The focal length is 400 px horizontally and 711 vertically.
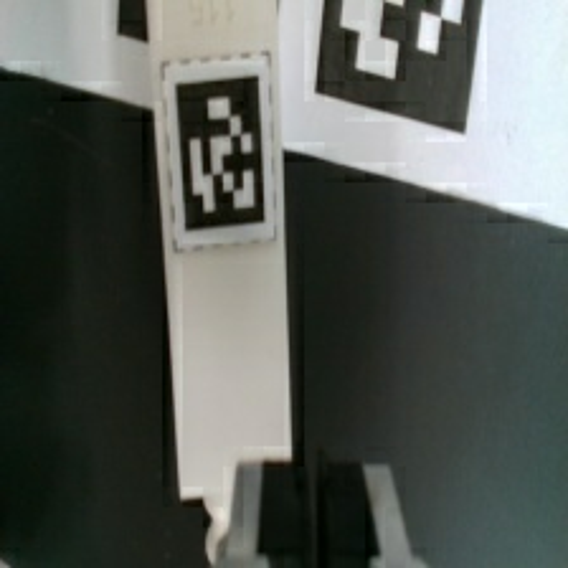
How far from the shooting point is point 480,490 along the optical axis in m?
0.14

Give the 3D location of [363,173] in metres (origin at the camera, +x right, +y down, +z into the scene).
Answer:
(0.025, -0.019, 0.130)

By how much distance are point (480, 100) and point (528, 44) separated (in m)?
0.02

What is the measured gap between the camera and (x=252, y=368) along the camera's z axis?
3.91 inches

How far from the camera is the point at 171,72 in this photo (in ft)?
0.29

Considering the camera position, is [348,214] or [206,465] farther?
[348,214]

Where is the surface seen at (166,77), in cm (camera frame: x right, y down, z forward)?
(-2.7, -2.5, 9.0)

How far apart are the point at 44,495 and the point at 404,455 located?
0.417ft

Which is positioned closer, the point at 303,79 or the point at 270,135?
the point at 270,135

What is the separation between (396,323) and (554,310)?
54 mm

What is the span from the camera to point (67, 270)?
131mm

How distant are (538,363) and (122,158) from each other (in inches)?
5.71

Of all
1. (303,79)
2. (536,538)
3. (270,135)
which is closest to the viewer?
(270,135)

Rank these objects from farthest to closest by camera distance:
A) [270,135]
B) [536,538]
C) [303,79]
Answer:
1. [536,538]
2. [303,79]
3. [270,135]

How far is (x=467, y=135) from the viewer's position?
0.13 metres

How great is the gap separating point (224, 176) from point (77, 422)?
0.08 m

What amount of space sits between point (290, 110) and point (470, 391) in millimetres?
83

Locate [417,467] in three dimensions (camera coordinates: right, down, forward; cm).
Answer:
(4.6, 3.8, 14.3)

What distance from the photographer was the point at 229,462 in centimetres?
10.2

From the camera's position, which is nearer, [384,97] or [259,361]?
[259,361]

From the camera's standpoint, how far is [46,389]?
0.14 m

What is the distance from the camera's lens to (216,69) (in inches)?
3.55

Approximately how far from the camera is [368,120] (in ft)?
0.42
